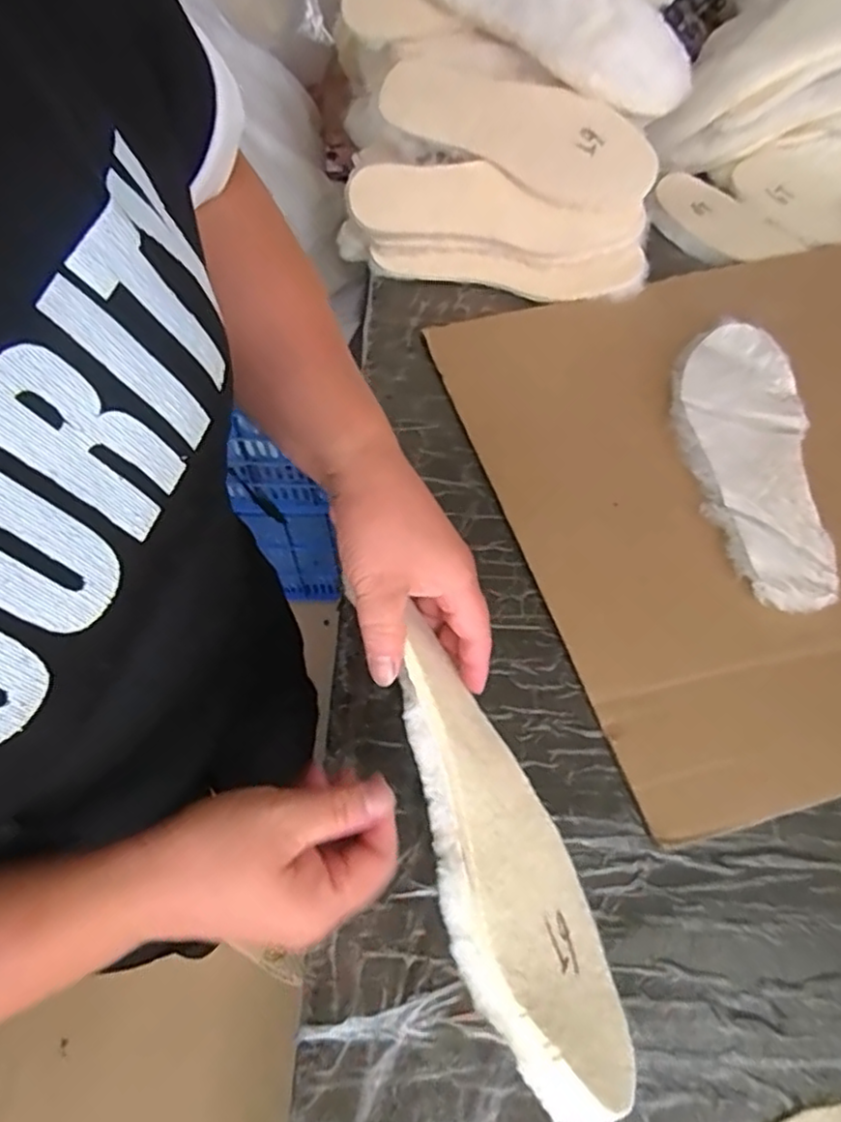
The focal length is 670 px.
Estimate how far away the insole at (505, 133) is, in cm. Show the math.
Opposite edges: (386, 77), (654, 183)
Actual size ≈ 27.8 cm
Size in pixels = √((654 − 386)² + (183 − 77)²) = 288 px
Distance from the camera = focal length × actual size ÷ size in pixels = 670 × 27.8 ÷ 288 = 64.7 cm
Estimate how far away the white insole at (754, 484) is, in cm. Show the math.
Opposite edges: (715, 326), (806, 614)
Actual size ≈ 24.3 cm
Size in pixels = √((806 − 715)² + (614 − 326)²) = 302 px
Distance from the camera = focal length × actual size ÷ size in pixels = 670 × 24.3 ÷ 302 = 53.9 cm
